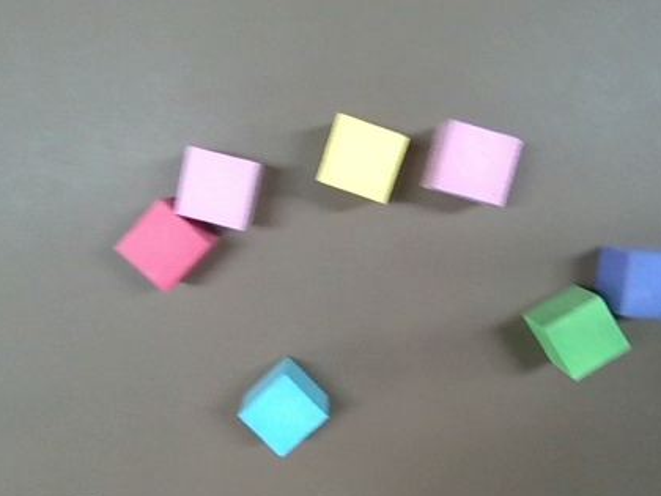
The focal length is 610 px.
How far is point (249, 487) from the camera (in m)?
0.652
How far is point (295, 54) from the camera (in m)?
0.567
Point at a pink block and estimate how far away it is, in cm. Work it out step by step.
Position in the image: (472, 159)
Edges: (463, 197), (482, 127)
Size in the image = √((482 - 463)² + (197 - 127)²) = 73 px
Physical size ≈ 6.1 cm
Depth = focal length · physical size / size in the image = 610 · 6.1 / 73 = 51.0 cm
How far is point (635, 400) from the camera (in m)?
0.638
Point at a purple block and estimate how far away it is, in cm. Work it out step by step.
Position in the image: (217, 185)
Edges: (180, 179), (256, 198)
Size in the image = √((256 - 180)² + (198 - 179)²) = 78 px
Physical size ≈ 6.8 cm
Depth = focal length · physical size / size in the image = 610 · 6.8 / 78 = 53.2 cm
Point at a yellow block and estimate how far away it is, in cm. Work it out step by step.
Position in the image: (361, 161)
Edges: (326, 146), (398, 170)
Size in the image = √((398 - 326)² + (170 - 146)²) = 76 px
Physical size ≈ 6.5 cm
Depth = focal length · physical size / size in the image = 610 · 6.5 / 76 = 52.2 cm
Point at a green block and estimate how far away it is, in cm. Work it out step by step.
Position in the image: (575, 326)
Edges: (555, 296), (598, 367)
Size in the image = √((598 - 555)² + (367 - 296)²) = 83 px
Physical size ≈ 8.0 cm
Depth = focal length · physical size / size in the image = 610 · 8.0 / 83 = 58.8 cm
